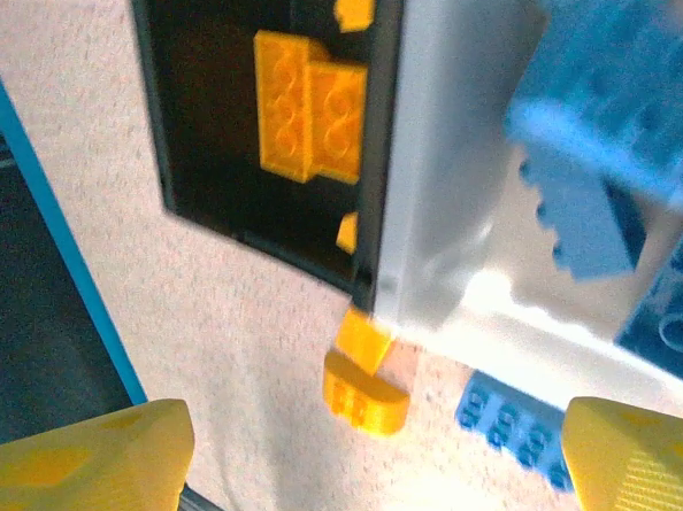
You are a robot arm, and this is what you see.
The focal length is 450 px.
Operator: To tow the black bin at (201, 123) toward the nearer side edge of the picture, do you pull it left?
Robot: yes
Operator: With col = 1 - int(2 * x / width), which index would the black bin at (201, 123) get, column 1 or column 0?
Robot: column 1
